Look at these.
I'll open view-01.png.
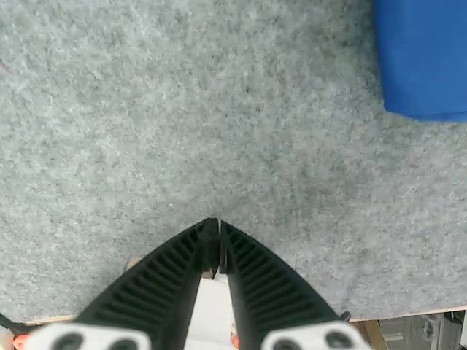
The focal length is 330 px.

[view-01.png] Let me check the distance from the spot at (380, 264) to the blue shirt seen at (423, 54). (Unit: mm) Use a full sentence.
The spot at (380, 264) and the blue shirt seen at (423, 54) are 152mm apart.
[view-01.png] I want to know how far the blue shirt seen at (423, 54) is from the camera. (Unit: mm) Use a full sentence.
The z-distance from the camera to the blue shirt seen at (423, 54) is 150mm.
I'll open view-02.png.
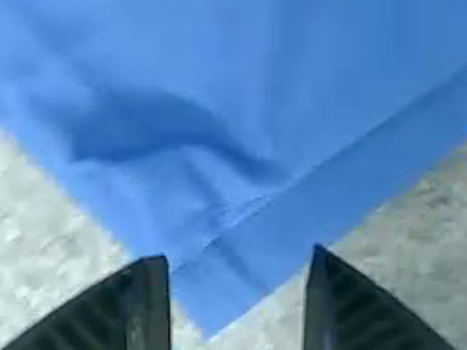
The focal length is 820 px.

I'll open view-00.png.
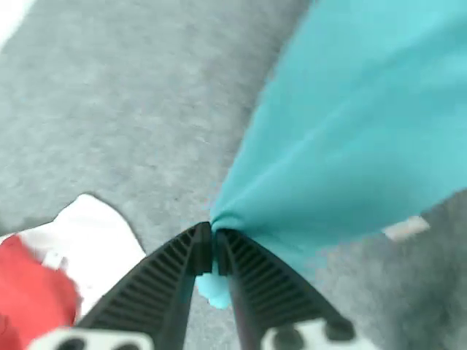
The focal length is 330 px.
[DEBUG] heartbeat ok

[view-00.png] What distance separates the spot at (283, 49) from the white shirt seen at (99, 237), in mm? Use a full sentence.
Measured in 3D, the distance from the spot at (283, 49) to the white shirt seen at (99, 237) is 244mm.
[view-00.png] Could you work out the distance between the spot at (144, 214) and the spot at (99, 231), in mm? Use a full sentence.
In the real scene, the spot at (144, 214) and the spot at (99, 231) are separated by 47mm, point to point.
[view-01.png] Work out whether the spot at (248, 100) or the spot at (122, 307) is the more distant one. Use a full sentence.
Out of the spot at (248, 100) and the spot at (122, 307), the one further from the camera is the spot at (248, 100).
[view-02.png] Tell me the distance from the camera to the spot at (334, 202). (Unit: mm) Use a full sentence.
Relative to the camera, the spot at (334, 202) sits at a depth of 205mm.
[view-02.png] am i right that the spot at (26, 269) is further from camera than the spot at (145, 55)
yes
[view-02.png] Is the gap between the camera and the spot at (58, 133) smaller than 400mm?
yes
